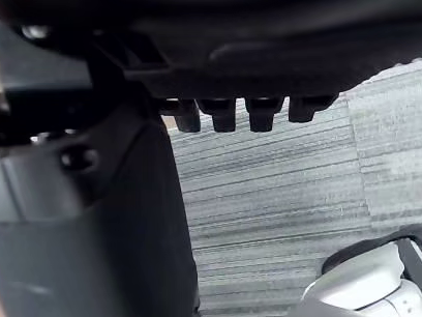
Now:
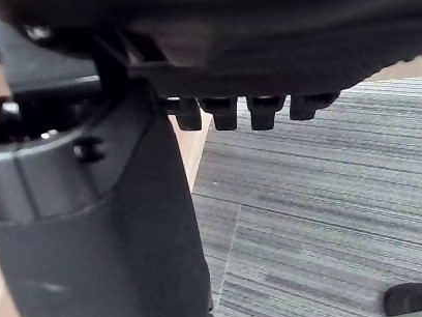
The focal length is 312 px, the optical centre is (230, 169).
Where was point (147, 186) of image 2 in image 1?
on the gripper
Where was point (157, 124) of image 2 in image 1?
on the gripper
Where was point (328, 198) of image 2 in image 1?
[198, 225]
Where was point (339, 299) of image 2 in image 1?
[235, 311]
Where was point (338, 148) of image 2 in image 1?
[192, 178]
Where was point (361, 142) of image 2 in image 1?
[207, 166]
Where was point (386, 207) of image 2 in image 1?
[243, 216]
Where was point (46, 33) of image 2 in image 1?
on the gripper
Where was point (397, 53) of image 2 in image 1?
on the gripper
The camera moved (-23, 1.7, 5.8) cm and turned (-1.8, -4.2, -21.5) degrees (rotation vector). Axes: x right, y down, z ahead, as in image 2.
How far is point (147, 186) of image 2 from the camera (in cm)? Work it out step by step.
In image 1: it moves with the camera, so can't triangulate
Depth ~ 6.3 cm
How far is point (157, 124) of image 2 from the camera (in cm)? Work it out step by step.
In image 1: it moves with the camera, so can't triangulate
Depth ~ 6.8 cm
